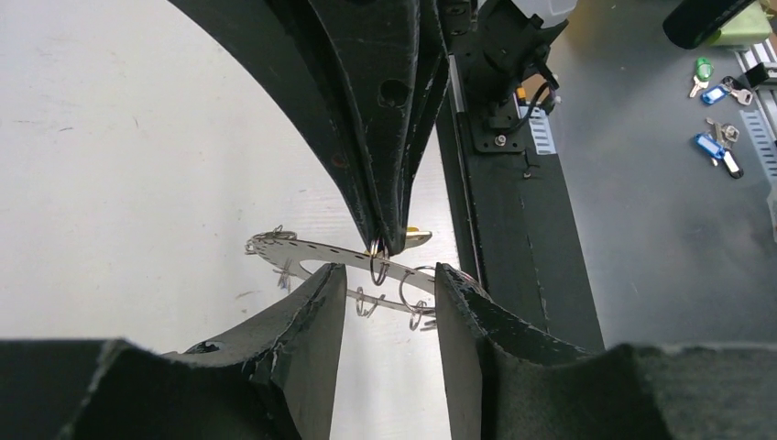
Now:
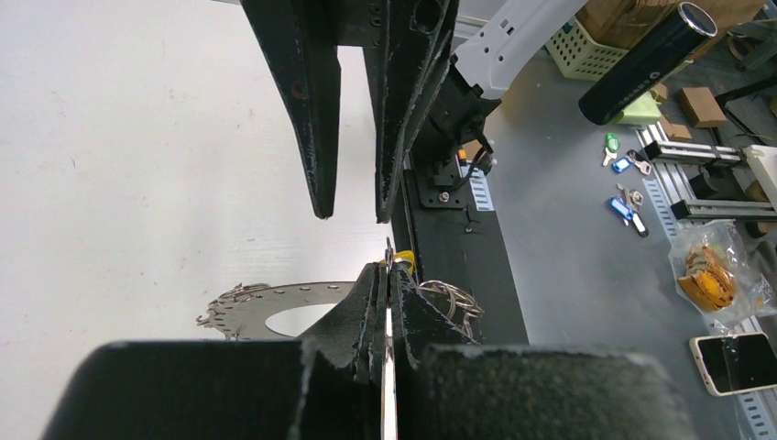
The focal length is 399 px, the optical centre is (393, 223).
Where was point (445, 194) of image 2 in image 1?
[502, 137]
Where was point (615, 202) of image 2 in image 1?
[702, 139]
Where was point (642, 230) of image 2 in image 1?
[735, 170]
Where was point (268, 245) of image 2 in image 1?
[319, 195]
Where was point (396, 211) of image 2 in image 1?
[448, 159]
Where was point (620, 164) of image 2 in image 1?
[712, 94]
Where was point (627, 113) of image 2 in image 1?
[726, 31]
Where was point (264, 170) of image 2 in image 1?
hidden
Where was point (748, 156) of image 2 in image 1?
out of view
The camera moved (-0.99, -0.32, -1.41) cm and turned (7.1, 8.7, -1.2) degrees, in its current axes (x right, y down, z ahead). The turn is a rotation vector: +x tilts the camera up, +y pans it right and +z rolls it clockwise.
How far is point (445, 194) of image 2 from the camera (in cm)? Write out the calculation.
Same point in image 1: (502, 137)
Lens distortion: small
Corrected for the turn = (502, 137) rotated by (-7.1, -8.7, 1.2) degrees = (439, 191)
Disparity in x = 439 - 445 = -6 px, too small to triangulate
Estimated depth ≈ 54.6 cm
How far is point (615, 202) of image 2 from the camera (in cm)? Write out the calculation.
Same point in image 1: (702, 139)
Lens distortion: small
Corrected for the turn = (702, 139) rotated by (-7.1, -8.7, 1.2) degrees = (612, 200)
Disparity in x = 612 - 615 = -3 px, too small to triangulate
Estimated depth ≈ 65.7 cm
